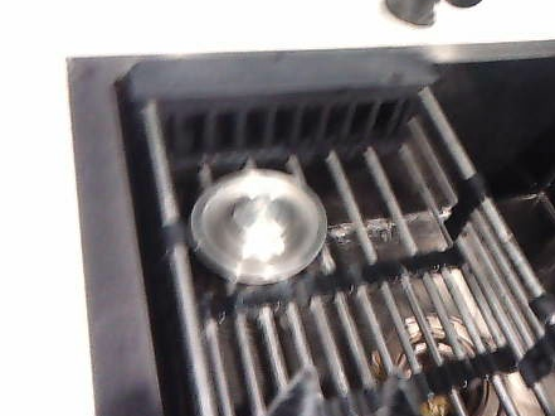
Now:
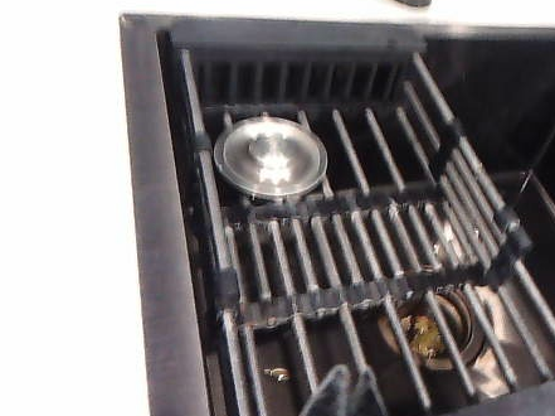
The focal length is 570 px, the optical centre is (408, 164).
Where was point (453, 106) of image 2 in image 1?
[462, 133]
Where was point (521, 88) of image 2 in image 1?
[537, 110]
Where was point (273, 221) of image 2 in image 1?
[265, 307]
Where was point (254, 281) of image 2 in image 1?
[245, 394]
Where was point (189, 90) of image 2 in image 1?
[156, 158]
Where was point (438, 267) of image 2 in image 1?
[462, 355]
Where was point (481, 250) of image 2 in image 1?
[511, 332]
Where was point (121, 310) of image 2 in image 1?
out of view
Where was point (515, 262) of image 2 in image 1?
out of view
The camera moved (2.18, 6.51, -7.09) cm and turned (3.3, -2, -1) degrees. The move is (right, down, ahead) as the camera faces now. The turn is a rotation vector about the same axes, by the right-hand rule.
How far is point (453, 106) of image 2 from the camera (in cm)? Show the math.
Same point in image 1: (462, 133)
Lens distortion: small
Without the rotation = (462, 133) rotated by (-3.3, 2, 1) degrees = (482, 167)
Shift in y = 167 − 106 = 61 px
Pixels from centre = 167 − 164 = 3 px
Depth = (focal length × move down − pixels from centre × move ahead) / shift = (570 × 6.51 − 3 × (-7.09)) / 61 = (3710.7 − (-21.27)) / 61 = 3731.97 / 61 = 61.2 cm
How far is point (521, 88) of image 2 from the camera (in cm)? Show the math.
Same point in image 1: (537, 110)
Lens distortion: small
Without the rotation = (537, 110) rotated by (-3.3, 2, 1) degrees = (558, 145)
Shift in y = 145 − 88 = 57 px
Pixels from centre = 145 − 164 = -19 px
Depth = (focal length × move down − pixels from centre × move ahead) / shift = (570 × 6.51 − (-19) × (-7.09)) / 57 = (3710.7 − 134.71) / 57 = 3575.99 / 57 = 62.7 cm
